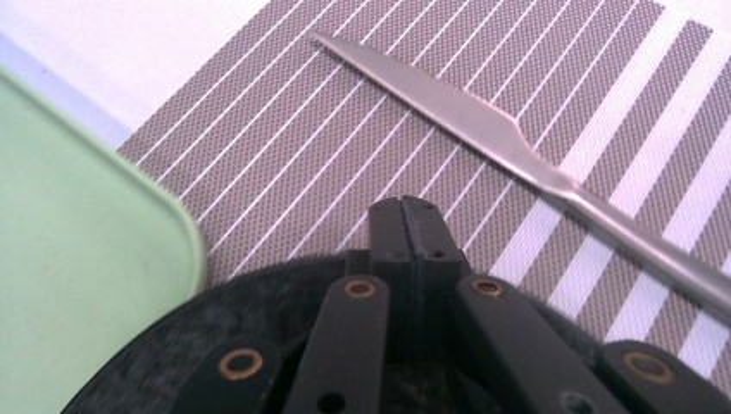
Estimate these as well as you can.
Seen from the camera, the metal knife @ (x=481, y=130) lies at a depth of 156 millimeters.
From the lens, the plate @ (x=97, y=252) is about 143 millimeters away.
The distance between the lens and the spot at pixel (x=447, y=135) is 158 millimeters.
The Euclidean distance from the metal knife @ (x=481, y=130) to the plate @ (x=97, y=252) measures 160 millimeters.
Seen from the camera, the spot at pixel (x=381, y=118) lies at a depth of 160 millimeters.
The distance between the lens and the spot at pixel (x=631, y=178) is 151 millimeters.
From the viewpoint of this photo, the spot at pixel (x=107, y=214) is 147 millimeters away.
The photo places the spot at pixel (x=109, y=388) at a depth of 86 millimeters.
